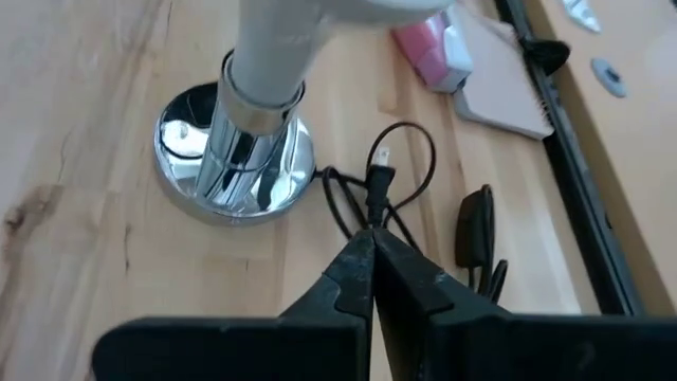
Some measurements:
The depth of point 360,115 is 29.7 centimeters.
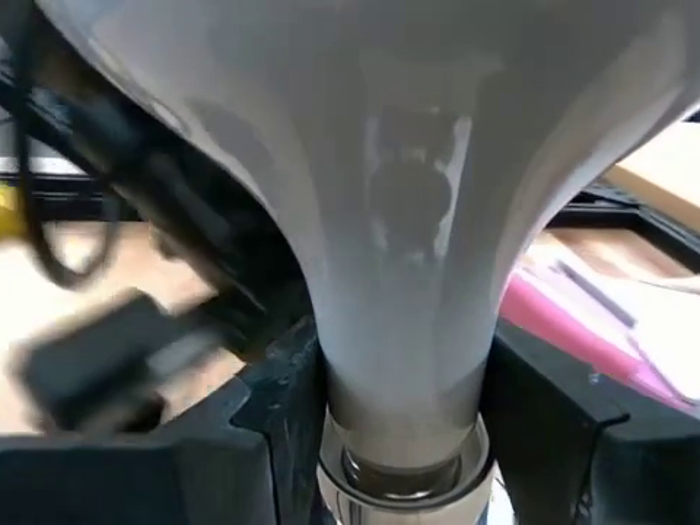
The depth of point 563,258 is 35.3 centimeters.
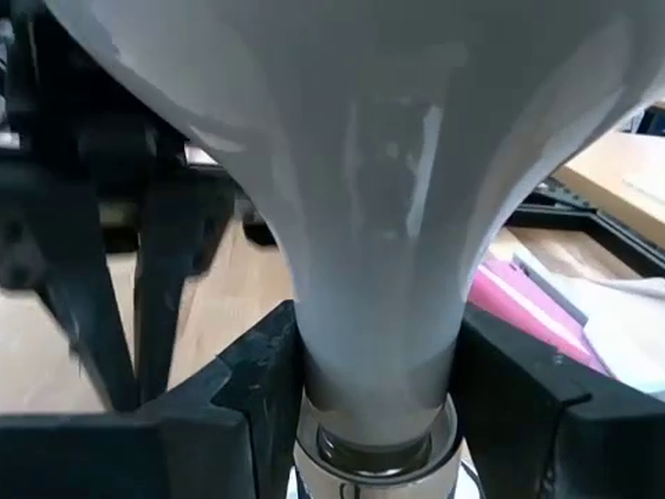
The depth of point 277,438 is 7.6 centimeters.
